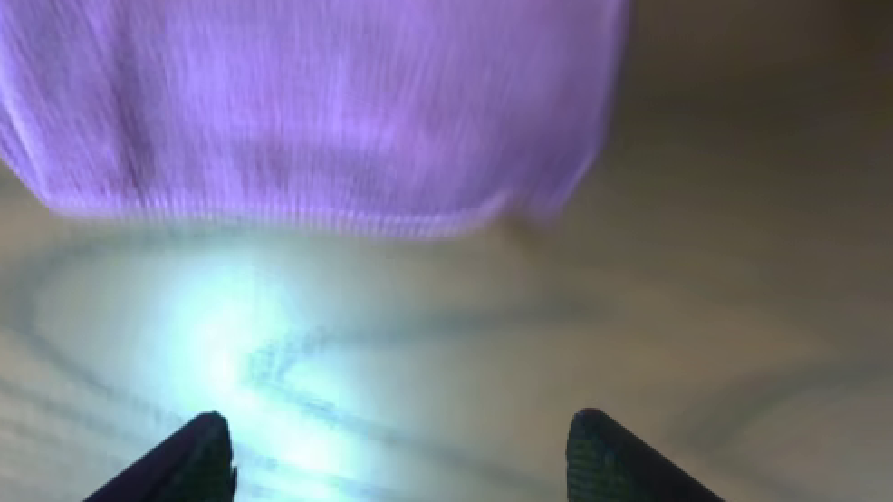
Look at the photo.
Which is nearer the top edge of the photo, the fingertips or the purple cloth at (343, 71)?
the purple cloth at (343, 71)

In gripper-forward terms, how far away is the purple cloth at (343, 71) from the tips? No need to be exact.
12 cm

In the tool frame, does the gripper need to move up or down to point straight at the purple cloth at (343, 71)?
up

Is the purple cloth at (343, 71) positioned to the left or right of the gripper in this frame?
left

